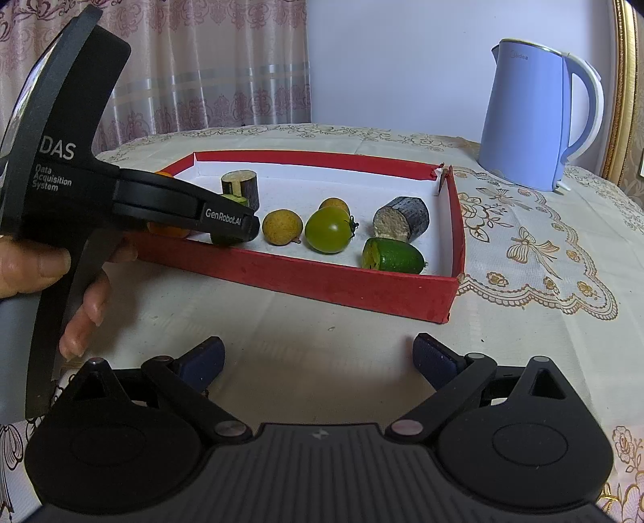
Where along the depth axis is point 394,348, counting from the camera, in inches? roughly 6.2 in
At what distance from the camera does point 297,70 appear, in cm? roughly 115.6 cm
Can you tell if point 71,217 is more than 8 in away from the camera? no
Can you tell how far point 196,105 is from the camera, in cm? roughly 90.6 cm
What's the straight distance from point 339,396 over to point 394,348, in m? roughly 0.042 m
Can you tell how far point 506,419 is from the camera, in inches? roughly 2.0 in
